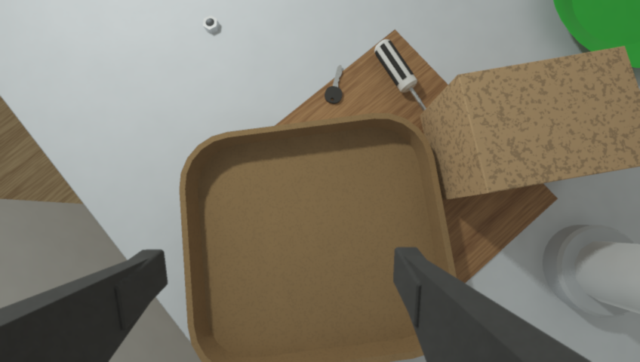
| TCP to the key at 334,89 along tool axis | 25cm |
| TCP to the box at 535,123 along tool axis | 14cm |
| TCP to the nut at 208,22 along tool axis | 28cm |
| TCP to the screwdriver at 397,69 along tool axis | 24cm |
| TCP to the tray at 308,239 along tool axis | 20cm |
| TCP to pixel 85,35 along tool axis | 28cm |
